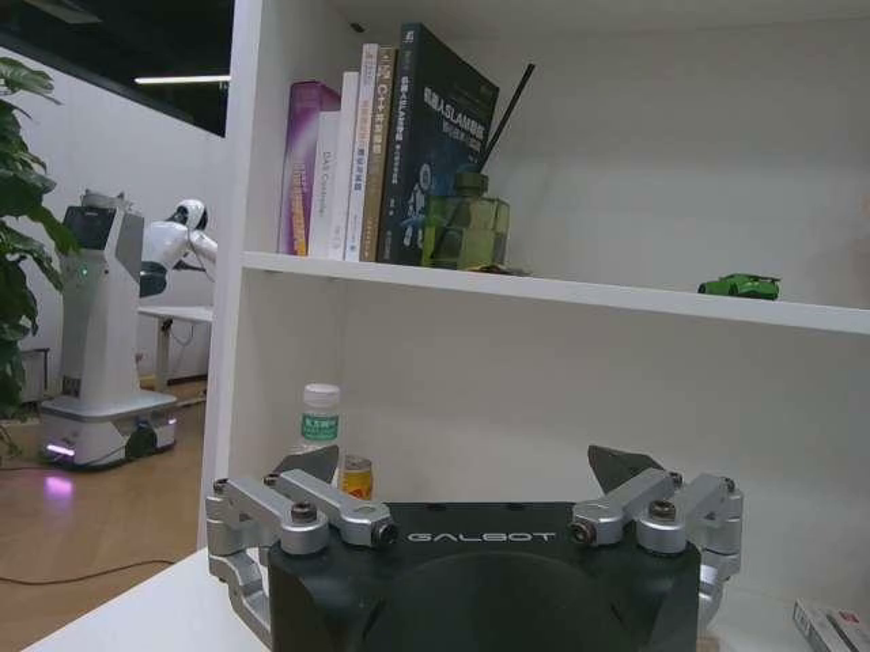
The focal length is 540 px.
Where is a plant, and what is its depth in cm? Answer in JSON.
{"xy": [25, 184], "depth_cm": 190.4}
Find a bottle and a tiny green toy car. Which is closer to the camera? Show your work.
Bottle: at (466, 224), depth ≈ 61.7 cm
Tiny green toy car: at (751, 285), depth ≈ 46.6 cm
Depths: 46.6 < 61.7
Answer: tiny green toy car
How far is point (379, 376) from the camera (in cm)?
80.4
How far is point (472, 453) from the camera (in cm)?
76.1
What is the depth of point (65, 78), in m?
3.511
